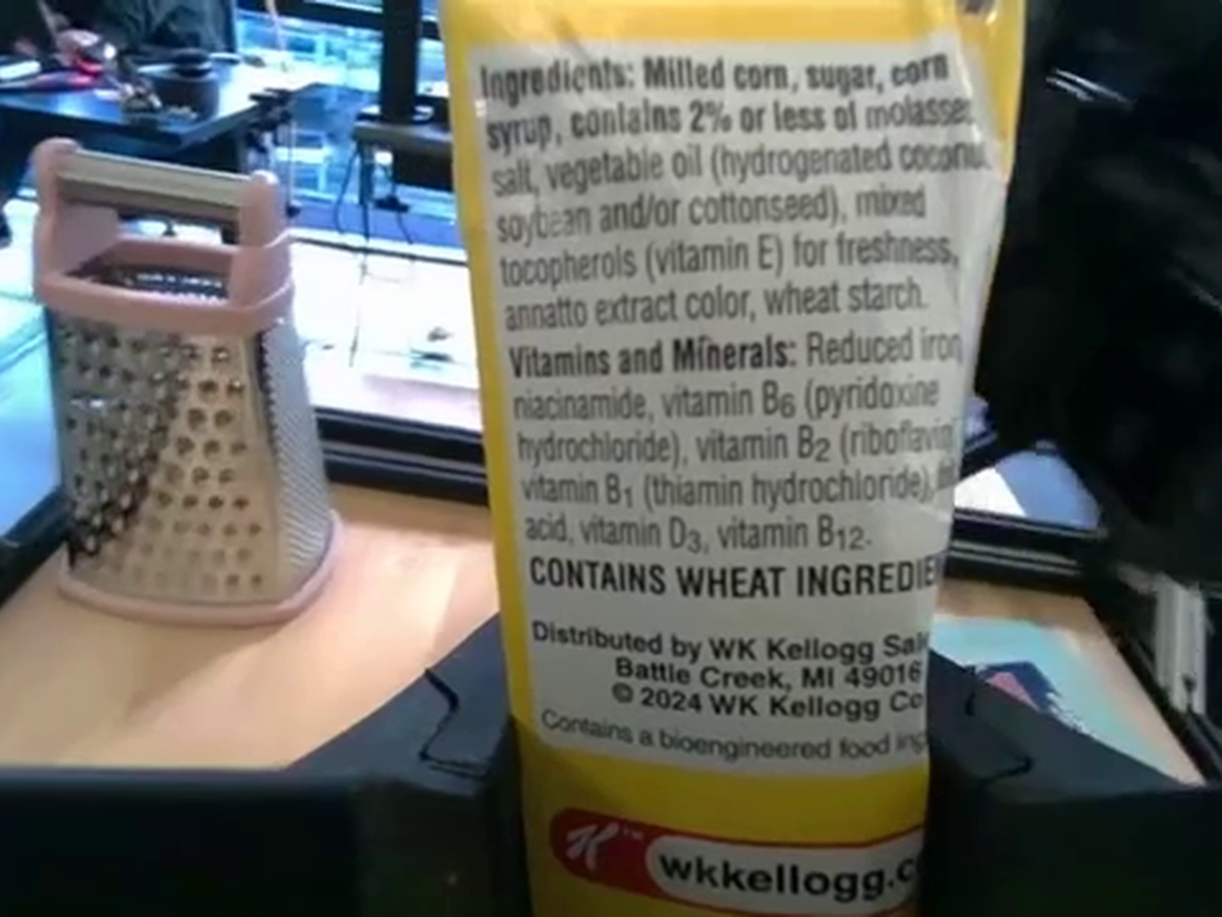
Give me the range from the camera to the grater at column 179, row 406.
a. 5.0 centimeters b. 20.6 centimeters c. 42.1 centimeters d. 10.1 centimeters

c. 42.1 centimeters

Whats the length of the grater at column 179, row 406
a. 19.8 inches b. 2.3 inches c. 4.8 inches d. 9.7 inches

d. 9.7 inches

